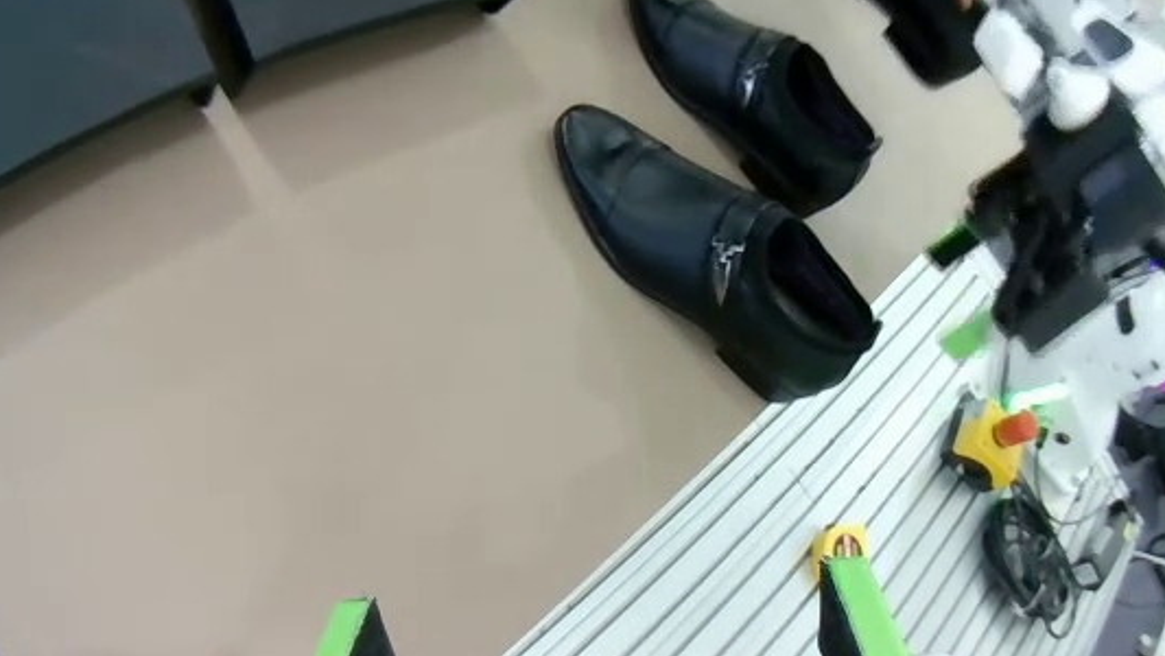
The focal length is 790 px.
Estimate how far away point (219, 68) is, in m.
0.46
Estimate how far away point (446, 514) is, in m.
0.45
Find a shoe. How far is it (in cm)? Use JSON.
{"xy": [700, 243], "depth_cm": 51.9}
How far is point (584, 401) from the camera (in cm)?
51.4
